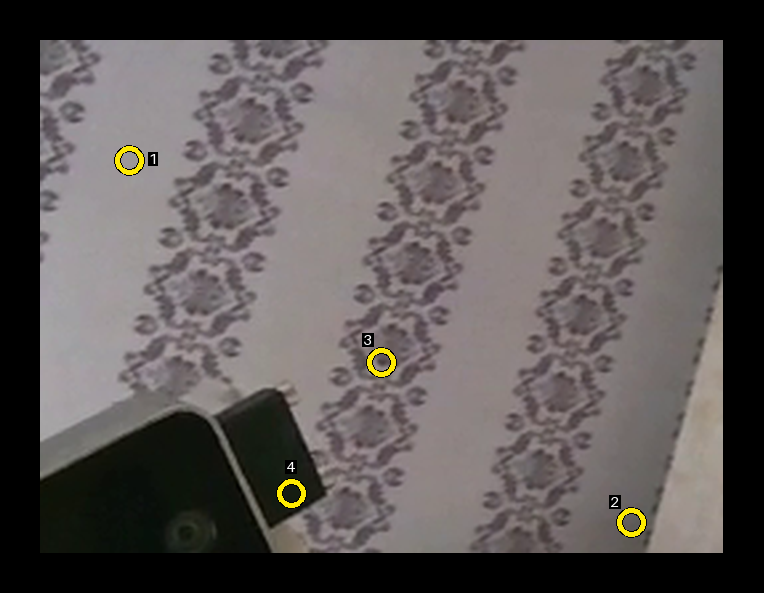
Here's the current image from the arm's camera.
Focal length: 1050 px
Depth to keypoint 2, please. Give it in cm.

~78.1 centimetres

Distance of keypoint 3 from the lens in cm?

~74.5 centimetres

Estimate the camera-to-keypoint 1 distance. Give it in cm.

~71.1 centimetres

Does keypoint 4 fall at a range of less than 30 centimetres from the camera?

yes

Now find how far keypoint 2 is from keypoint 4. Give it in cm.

~63.9 centimetres

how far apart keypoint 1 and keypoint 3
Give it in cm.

~21.5 centimetres

